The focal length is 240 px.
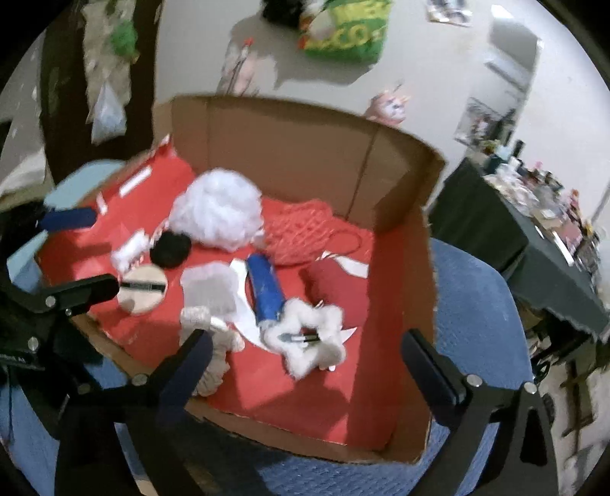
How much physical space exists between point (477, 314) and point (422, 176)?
0.637ft

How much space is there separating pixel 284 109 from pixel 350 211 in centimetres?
15.5

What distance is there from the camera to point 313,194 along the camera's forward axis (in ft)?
0.97

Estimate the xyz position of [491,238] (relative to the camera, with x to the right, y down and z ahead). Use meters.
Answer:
(0.618, -0.088, 0.591)

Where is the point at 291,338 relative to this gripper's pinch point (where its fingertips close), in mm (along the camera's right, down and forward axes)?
(-12, 22, 50)

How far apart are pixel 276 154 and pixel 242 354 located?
23.2cm

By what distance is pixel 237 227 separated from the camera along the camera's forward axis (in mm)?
211

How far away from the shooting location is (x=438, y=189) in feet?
3.46

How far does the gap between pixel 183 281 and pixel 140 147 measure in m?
1.54

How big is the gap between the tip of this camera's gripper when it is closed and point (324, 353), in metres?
0.05

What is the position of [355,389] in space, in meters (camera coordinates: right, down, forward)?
(0.040, 0.101, 0.167)

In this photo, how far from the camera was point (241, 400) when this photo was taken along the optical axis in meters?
0.15

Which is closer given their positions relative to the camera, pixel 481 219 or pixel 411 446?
pixel 411 446

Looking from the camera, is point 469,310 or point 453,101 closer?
point 469,310

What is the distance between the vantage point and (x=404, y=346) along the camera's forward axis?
0.328ft

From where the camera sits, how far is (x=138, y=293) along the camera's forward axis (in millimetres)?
174

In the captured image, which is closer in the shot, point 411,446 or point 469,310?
point 411,446

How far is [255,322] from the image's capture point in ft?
0.64

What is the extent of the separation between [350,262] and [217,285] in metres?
0.15

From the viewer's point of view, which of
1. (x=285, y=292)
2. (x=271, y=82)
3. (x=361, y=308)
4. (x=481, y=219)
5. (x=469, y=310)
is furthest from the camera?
(x=271, y=82)

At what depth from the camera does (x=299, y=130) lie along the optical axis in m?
0.24

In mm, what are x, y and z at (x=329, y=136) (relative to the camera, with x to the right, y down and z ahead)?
(27, -145, 237)

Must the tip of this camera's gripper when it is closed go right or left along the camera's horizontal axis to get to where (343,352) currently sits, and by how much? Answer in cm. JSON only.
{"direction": "right", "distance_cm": 2.8}

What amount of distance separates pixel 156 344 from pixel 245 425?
10.0cm

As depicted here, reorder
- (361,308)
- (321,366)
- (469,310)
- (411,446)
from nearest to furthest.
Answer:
(411,446), (321,366), (361,308), (469,310)

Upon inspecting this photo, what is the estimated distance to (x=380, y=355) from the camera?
0.587 feet

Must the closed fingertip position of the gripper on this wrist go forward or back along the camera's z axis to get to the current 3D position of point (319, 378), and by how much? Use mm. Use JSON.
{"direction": "forward", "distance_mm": 42}
